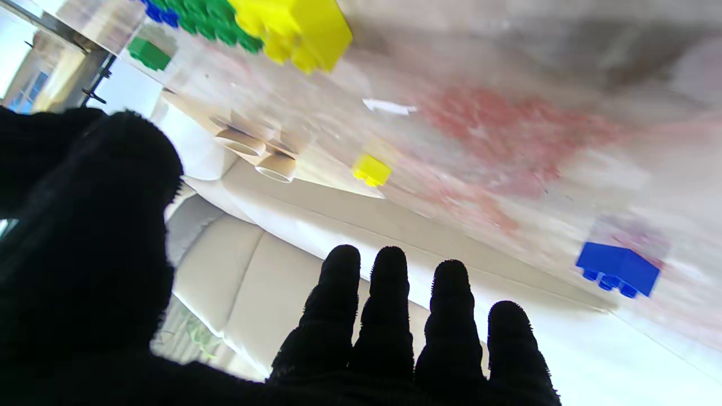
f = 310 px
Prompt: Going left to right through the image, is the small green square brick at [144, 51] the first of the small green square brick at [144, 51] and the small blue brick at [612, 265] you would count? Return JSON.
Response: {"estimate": "yes"}

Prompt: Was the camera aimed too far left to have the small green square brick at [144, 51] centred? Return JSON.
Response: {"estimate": "no"}

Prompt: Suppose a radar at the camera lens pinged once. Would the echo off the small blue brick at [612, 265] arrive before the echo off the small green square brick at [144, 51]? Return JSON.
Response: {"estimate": "yes"}

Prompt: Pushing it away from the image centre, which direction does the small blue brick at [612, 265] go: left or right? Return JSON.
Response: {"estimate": "right"}

